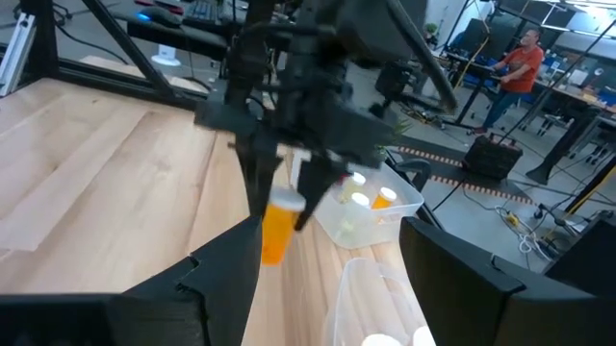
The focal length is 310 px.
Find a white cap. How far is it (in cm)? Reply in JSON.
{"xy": [285, 197], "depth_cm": 28.7}
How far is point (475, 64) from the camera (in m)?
4.150
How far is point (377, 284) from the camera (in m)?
0.406
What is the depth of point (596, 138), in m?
3.922
